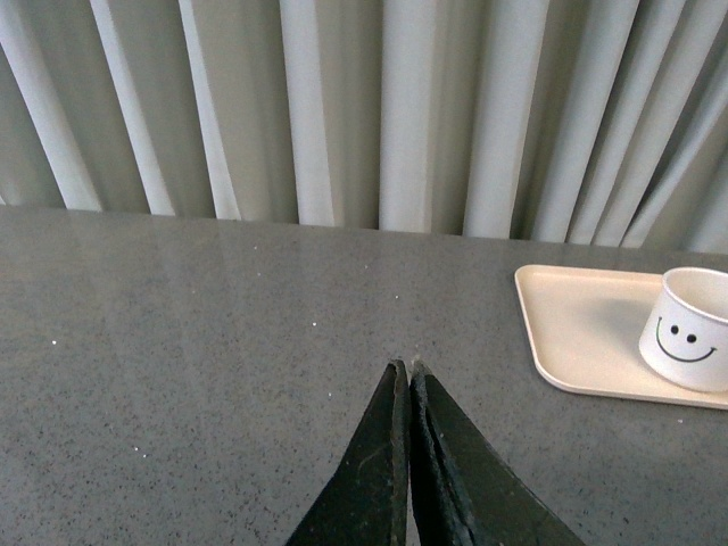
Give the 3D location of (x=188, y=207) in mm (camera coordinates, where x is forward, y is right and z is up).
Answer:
(760, -294, 121)

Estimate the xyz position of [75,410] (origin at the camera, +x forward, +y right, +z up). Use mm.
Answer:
(396, -254, -115)

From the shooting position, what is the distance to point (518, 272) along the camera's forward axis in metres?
0.59

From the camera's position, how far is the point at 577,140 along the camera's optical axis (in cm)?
58.9

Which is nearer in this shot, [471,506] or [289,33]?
[471,506]

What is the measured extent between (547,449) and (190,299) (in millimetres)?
417

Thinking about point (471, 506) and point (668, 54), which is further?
point (668, 54)

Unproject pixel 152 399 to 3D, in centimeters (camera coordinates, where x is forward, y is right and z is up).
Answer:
(40.9, -19.0, -10.8)

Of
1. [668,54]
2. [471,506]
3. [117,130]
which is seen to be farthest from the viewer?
[117,130]

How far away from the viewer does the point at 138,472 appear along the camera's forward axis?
0.34 meters

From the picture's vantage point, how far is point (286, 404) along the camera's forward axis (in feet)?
1.33

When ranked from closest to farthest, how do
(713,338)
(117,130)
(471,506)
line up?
(471,506) → (713,338) → (117,130)

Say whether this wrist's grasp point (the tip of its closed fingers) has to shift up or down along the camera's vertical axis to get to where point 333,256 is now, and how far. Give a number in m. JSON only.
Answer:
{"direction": "up", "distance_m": 0.054}

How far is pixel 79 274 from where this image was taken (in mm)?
598

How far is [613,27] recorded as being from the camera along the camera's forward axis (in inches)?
19.87

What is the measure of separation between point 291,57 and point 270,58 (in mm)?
58

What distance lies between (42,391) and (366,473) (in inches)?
18.28

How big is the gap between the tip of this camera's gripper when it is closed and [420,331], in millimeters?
400

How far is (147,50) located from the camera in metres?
0.60

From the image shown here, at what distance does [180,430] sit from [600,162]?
1.947 feet

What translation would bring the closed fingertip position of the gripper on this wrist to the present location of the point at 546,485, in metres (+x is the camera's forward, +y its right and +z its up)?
(0.239, 0.130, -0.134)

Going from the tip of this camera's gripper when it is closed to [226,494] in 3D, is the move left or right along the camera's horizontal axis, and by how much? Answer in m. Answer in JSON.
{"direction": "left", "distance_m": 0.109}

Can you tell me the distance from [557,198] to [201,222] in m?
0.55

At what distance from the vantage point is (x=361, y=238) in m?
0.69

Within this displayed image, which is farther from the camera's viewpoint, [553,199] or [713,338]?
[553,199]

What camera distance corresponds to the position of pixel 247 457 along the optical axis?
356 millimetres

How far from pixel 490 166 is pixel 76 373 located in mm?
553
